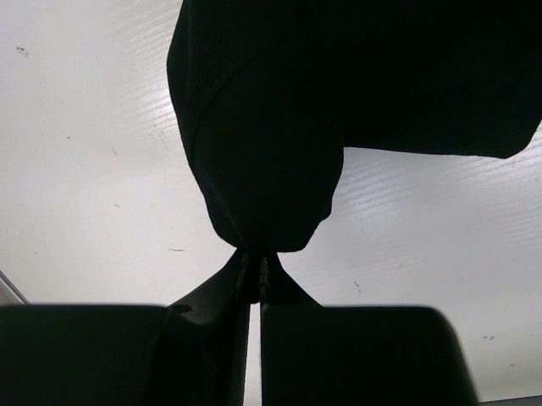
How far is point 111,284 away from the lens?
29.6 cm

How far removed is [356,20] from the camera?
0.173 meters

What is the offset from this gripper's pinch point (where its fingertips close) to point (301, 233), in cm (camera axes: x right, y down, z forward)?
(2.0, -0.4, 0.1)

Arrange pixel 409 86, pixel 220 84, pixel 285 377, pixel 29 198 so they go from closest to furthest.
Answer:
pixel 285 377, pixel 220 84, pixel 409 86, pixel 29 198

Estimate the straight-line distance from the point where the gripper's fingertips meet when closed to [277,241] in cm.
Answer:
1.0

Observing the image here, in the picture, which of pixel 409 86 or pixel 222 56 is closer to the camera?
pixel 222 56

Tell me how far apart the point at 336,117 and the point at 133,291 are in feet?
0.754

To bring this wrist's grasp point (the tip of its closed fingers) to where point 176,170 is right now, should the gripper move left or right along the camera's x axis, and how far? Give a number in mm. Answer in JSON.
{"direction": "left", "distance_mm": 61}

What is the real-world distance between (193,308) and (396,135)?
16.8 centimetres

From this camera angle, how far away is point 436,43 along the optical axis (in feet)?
0.567

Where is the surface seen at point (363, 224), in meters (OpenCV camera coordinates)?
(0.066, 0.013, 0.238)

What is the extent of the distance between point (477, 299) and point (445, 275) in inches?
1.40

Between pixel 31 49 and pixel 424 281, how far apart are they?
1.038 ft

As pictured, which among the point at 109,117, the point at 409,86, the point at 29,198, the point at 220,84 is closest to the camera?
the point at 220,84

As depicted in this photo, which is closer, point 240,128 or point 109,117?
point 240,128

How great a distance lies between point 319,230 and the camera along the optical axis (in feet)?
0.804

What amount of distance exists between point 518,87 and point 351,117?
0.293 feet

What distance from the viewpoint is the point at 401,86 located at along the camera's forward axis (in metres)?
0.184

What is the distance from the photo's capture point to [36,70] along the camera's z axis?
0.707 ft

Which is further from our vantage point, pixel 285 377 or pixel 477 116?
pixel 477 116

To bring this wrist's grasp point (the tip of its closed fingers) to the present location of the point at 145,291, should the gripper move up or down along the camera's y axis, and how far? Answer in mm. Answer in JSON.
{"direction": "down", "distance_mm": 59}

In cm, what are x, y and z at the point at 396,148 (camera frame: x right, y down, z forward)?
(7.7, -3.5, 20.4)

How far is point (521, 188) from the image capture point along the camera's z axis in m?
0.213

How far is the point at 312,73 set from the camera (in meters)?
0.180

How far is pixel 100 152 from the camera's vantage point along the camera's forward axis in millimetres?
237

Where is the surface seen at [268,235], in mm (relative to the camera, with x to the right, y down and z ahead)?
(-1, 13, 144)

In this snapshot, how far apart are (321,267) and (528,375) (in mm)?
210
